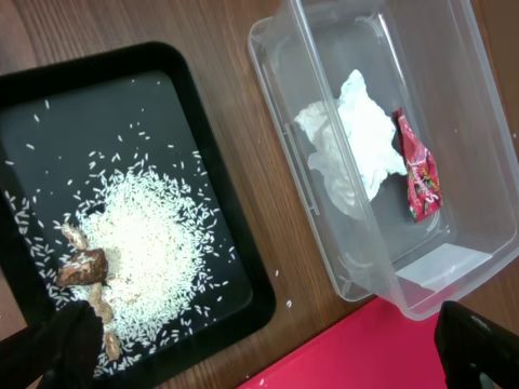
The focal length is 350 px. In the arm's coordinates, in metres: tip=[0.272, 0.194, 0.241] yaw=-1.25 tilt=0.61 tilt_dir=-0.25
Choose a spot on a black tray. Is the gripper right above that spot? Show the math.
Black tray: pixel (98, 88)
Spot straight below the gripper: (173, 241)
Error right in the image ≈ -0.069 m
Error up in the image ≈ 0.139 m
Image right, in the arm's axes = (cos(yaw), sin(yaw)) = (cos(-1.25), sin(-1.25)) = (0.315, -0.949)
Image up, in the arm's axes = (-sin(yaw), cos(yaw)) = (0.949, 0.315)
Move = error right × image right + error up × image up = -0.069 × (0.315, -0.949) + 0.139 × (0.949, 0.315) = (0.110, 0.109) m
Target = tip + move = (0.272, 0.194) + (0.110, 0.109) = (0.382, 0.303) m
Length of the move = √(0.110² + 0.109²) = 0.155 m
Lined up (within 0.02 m)? 0.155 ≥ 0.02, so no
